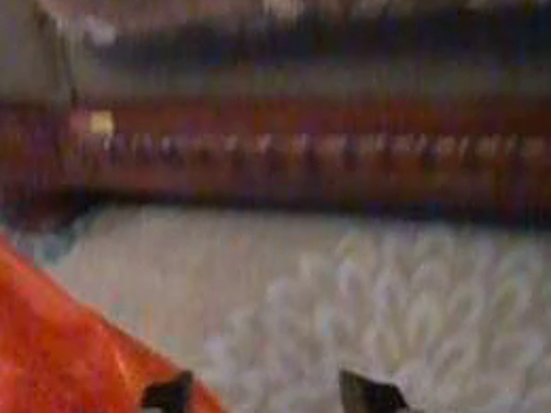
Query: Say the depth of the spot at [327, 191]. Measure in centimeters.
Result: Roughly 74.3 centimeters from the viewpoint.
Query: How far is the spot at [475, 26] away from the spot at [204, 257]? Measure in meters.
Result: About 0.374 meters.
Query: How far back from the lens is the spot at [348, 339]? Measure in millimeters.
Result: I'd estimate 706 millimeters.
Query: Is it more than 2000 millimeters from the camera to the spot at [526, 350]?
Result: No.
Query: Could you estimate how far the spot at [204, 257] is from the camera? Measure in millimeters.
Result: Close to 831 millimeters.
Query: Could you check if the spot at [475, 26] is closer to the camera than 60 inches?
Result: Yes.
